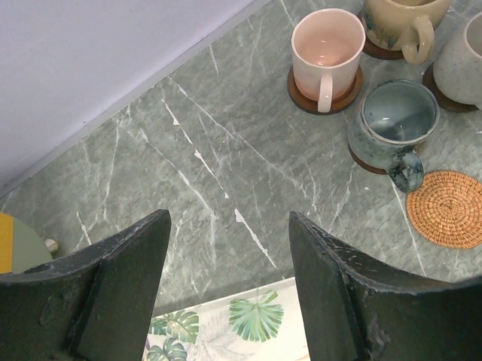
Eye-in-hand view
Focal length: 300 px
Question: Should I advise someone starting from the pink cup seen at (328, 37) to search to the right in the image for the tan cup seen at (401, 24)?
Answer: Yes.

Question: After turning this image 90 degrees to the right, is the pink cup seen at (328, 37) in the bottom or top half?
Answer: Bottom.

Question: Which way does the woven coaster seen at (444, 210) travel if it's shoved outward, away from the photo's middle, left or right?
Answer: Right.

